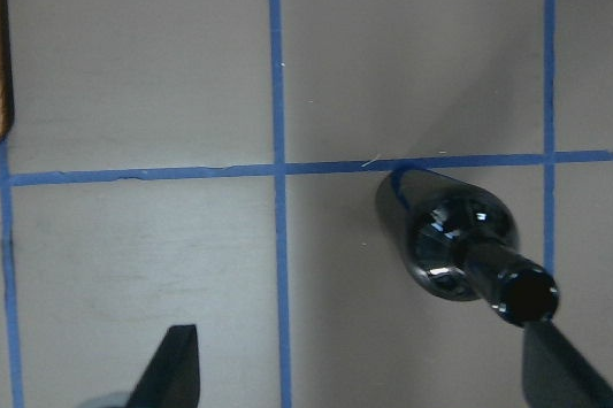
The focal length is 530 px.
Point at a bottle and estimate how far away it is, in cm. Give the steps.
Position in the image: (454, 231)
Endpoints: (416, 281), (512, 218)
Span in the image = √((512 − 416)² + (281 − 218)²) = 115 px
Physical span ≈ 6.9 cm
Distance = focal length × physical span / span in the image = 530 × 6.9 / 115 = 31.8 cm
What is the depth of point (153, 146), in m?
0.47
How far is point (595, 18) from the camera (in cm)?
47.0
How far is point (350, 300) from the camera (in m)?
0.48
